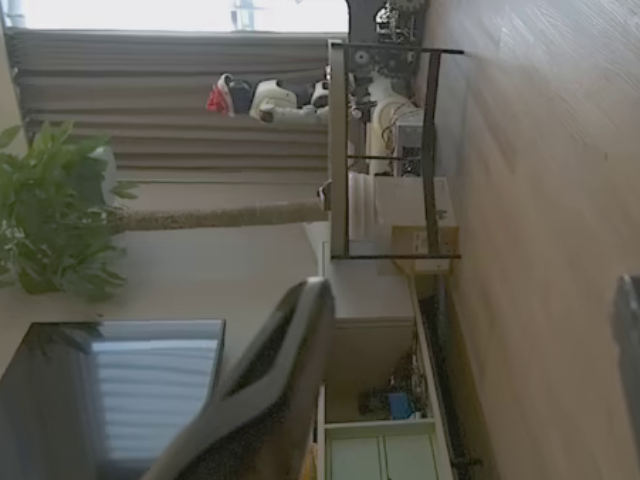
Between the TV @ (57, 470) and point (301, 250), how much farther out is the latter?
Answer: ~0.91 m
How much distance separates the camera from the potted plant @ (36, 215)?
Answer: ~3.73 m
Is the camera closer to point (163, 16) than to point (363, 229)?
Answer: No
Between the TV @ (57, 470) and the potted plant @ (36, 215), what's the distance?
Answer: ~1.57 m
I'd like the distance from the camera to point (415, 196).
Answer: ~2.63 m
